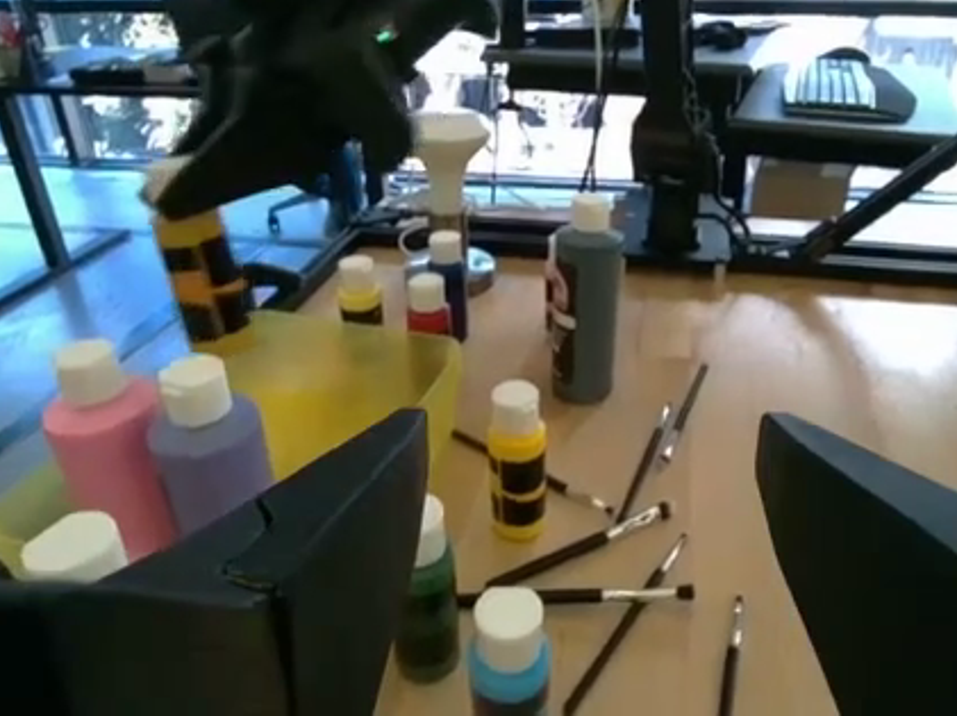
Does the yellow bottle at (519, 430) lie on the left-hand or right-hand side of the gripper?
Left

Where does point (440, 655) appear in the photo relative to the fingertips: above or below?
Below

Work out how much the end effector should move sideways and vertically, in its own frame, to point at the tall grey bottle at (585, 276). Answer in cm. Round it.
Right: 3cm, down: 10cm

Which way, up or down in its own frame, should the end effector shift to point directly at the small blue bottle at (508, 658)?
Down

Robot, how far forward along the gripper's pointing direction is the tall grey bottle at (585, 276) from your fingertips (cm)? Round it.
41cm

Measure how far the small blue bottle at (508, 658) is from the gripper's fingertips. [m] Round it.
0.21m

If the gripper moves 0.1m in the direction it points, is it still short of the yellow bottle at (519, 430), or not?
Yes

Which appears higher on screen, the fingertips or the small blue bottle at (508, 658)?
The fingertips

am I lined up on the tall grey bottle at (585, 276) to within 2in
No

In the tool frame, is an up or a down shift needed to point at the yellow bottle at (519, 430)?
Down

